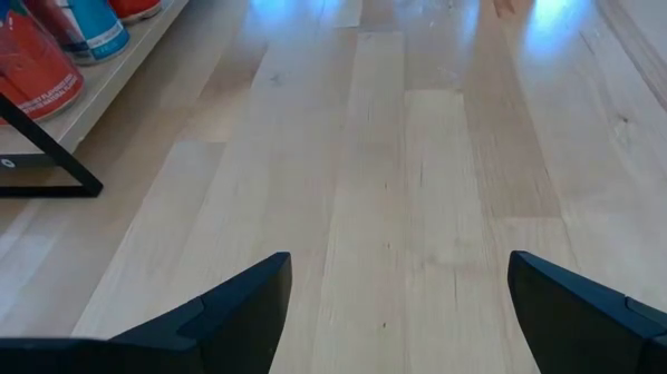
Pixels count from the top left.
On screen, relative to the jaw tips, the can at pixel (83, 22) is higher.
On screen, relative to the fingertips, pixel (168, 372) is lower.
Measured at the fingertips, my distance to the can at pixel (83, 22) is 31.2 cm.
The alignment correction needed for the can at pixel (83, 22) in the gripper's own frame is 21.9 cm left and 9.2 cm up.
